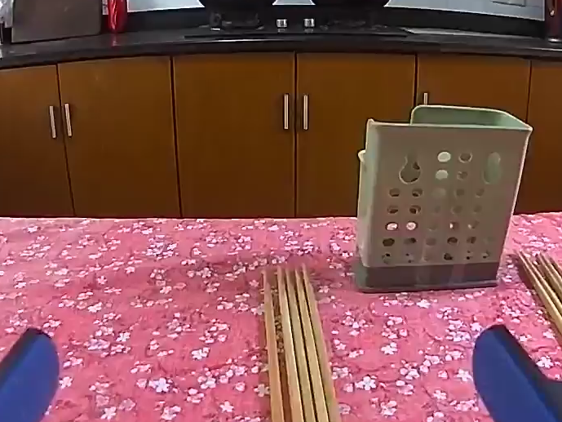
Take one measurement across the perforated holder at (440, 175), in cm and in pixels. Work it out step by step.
Physical size: about 15.7 cm
Edge pixels: (439, 288), (446, 106)
Size in the image = sqrt((446 - 439)^2 + (288 - 106)^2) = 182 px
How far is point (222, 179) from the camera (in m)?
1.63
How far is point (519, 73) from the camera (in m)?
1.50
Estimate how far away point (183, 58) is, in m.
1.49
